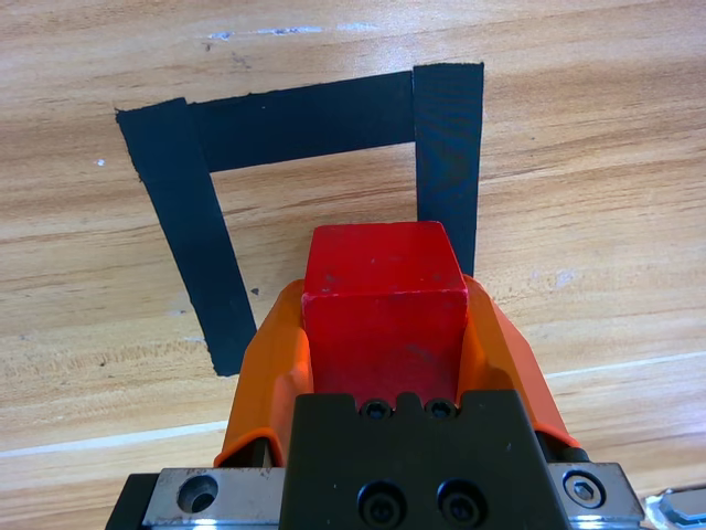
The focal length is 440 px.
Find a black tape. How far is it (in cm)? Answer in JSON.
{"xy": [158, 131], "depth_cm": 12.2}
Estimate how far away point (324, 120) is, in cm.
12.4
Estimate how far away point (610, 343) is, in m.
0.183
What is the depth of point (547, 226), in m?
0.149
